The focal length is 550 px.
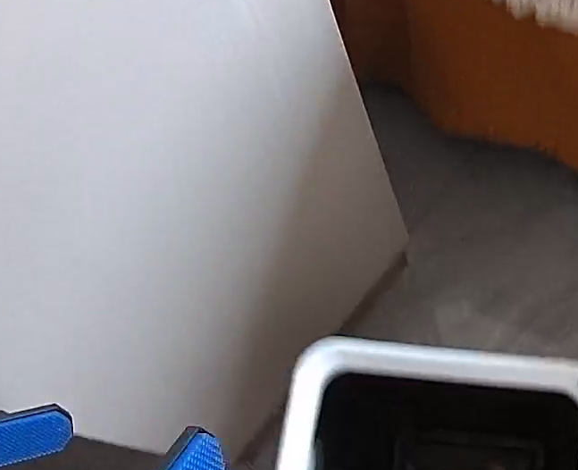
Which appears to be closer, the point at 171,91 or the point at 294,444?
the point at 171,91

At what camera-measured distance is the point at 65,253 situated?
28.9 centimetres

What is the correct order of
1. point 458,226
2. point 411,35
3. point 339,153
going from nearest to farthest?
point 339,153 → point 411,35 → point 458,226

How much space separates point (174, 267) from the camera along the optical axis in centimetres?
36.2

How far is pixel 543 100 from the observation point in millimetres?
478

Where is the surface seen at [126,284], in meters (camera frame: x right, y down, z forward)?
(-0.104, 0.029, 0.337)

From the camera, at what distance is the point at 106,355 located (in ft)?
1.15

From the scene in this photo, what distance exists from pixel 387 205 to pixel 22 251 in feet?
1.17

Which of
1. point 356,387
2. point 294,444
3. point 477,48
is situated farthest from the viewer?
point 477,48

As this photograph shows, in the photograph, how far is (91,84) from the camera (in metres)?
0.25

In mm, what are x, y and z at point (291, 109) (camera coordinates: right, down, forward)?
(-1, -84, 363)

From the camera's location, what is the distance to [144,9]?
9.73 inches

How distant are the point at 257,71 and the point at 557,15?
0.22 m

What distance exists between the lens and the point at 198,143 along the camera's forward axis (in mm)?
322

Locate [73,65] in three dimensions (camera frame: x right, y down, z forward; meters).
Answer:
(-0.106, -0.079, 0.238)

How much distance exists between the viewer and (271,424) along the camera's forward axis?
0.61 metres

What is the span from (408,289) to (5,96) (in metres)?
0.56

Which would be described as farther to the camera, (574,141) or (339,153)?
(574,141)

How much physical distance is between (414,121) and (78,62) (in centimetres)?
63.7

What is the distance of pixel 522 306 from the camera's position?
2.021 ft

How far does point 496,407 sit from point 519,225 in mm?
341

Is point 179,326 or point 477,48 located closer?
point 179,326

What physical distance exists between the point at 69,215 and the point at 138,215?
0.05 m
